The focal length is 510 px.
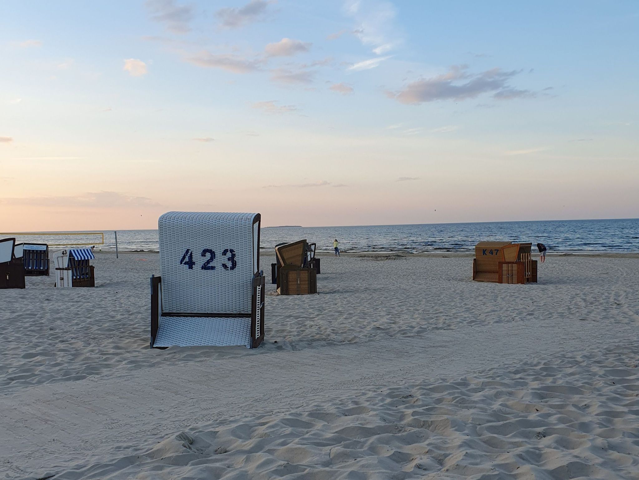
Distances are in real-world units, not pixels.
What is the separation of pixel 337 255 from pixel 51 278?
848 inches

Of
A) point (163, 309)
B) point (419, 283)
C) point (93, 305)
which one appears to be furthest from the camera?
point (419, 283)

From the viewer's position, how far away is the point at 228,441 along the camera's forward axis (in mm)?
3213

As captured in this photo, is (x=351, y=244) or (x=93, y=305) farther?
(x=351, y=244)

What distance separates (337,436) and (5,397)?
2901 mm

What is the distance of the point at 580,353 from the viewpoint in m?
5.68

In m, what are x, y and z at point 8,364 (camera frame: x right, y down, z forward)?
(-3.25, 1.31, 5.35)

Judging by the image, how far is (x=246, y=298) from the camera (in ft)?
21.4

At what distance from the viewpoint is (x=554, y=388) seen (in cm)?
437

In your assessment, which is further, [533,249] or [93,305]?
[533,249]

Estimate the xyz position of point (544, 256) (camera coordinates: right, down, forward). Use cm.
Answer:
(993, 72, 2253)

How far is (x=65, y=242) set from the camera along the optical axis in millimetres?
66688

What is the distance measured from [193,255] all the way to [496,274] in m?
10.6

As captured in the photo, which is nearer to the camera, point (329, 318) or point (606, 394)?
point (606, 394)

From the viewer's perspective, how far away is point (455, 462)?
291 cm

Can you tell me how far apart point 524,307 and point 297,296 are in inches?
183

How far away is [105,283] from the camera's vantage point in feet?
49.6

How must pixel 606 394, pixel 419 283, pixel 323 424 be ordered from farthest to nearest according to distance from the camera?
pixel 419 283 → pixel 606 394 → pixel 323 424

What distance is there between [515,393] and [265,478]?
246 centimetres

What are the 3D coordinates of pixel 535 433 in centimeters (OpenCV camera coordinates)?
(143, 128, 339)

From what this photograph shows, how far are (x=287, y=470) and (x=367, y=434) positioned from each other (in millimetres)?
722

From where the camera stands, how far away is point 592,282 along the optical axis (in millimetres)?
14133

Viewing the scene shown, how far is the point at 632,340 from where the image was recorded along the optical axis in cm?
632
